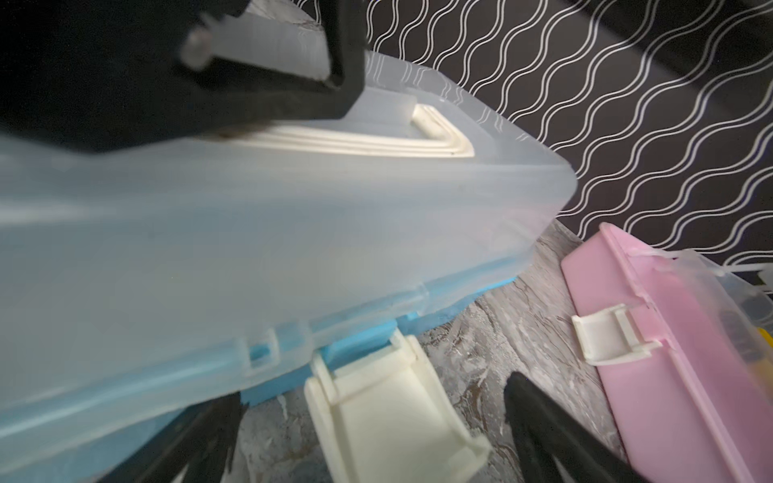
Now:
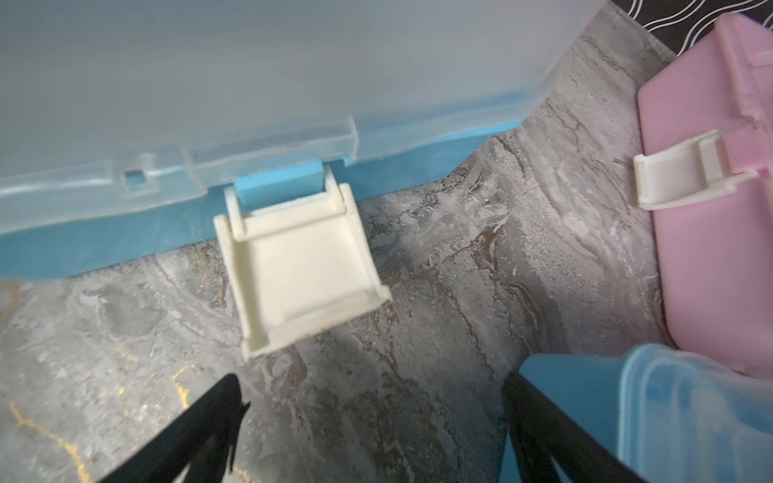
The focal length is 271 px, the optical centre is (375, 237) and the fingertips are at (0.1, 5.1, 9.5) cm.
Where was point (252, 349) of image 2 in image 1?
out of view
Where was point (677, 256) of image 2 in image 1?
[627, 411]
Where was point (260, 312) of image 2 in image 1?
out of view
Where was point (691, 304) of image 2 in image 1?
[652, 463]
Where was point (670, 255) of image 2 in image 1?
[621, 409]
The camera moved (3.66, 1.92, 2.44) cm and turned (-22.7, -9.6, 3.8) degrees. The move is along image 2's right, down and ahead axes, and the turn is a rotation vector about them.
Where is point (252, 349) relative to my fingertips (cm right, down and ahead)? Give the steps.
Same point in image 1: out of view, so can't triangulate
Estimated depth: about 9.1 cm
Right of the camera: about -4.1 cm
Down from the camera: about 3.5 cm
Offset = (right, down, depth) - fingertips = (-4.1, 3.5, 9.1) - (0.1, 5.1, 9.5) = (-4.2, -1.6, -0.4) cm
Between the fingers? maybe
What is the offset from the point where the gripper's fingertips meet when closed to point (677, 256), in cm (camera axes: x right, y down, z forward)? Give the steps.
Same point in image 1: (627, 411)
Lens distortion: small, but non-square pixels can throw off triangulation
Estimated depth: about 20.8 cm
Right of the camera = (x - centre x) * depth / focal length = (677 - 375) * 20.8 / 271 = 23.2 cm
Down from the camera = (y - centre y) * depth / focal length = (256 - 237) * 20.8 / 271 = 1.5 cm
Offset = (right, down, depth) - fingertips = (23.2, 1.5, 20.8) - (0.1, 5.1, 9.5) = (23.1, -3.6, 11.3) cm
Between the fingers? no
